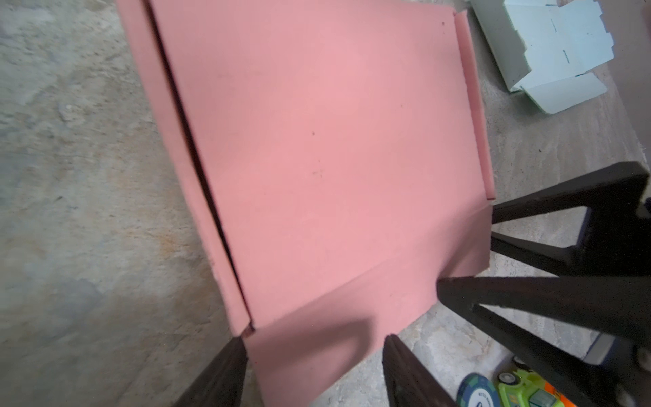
[INFO] measured distance the spot at [371, 85] to the pink paper box at [335, 141] (millimetres): 31
[INFO] the spot at [453, 217] to the spot at [299, 184] depth separation (millimetres): 40
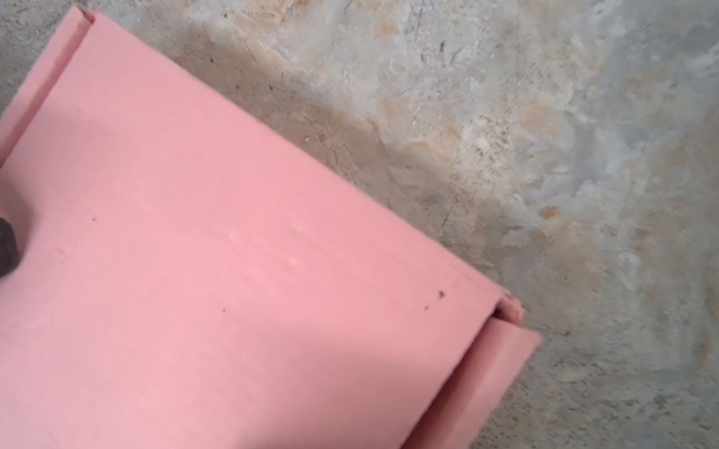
[INFO] measured distance the spot at [78, 326] to the box at [203, 292] (millimetres): 40
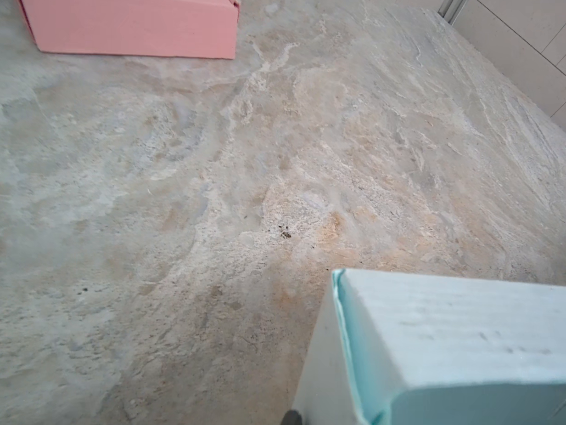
[INFO] measured distance the closed pink box at [133, 12] to the spot at [41, 20] (millimetres): 58
